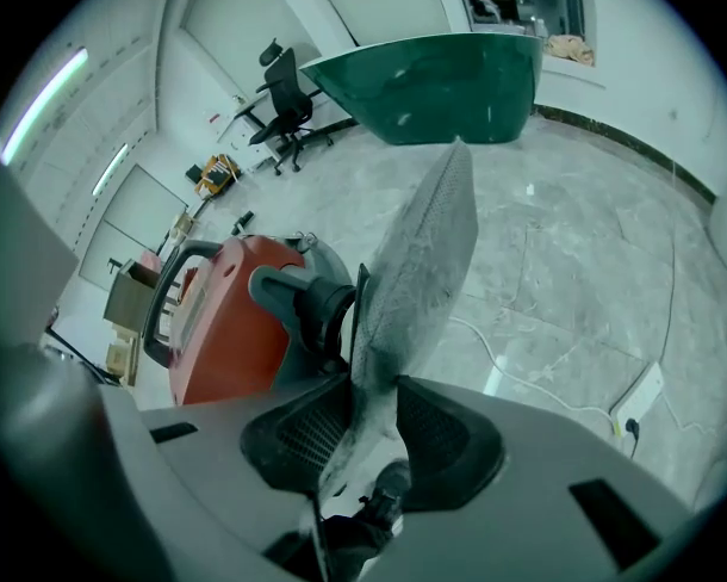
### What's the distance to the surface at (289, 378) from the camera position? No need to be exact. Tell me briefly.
Roughly 145 mm.

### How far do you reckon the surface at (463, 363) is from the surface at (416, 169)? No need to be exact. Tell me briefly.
Approximately 837 mm.

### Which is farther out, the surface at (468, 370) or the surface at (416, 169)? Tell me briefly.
the surface at (416, 169)

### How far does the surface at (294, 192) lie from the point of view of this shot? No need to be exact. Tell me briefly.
1187 mm.

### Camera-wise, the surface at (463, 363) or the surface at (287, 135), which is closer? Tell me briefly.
Should be the surface at (463, 363).

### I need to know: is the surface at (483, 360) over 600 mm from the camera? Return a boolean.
false

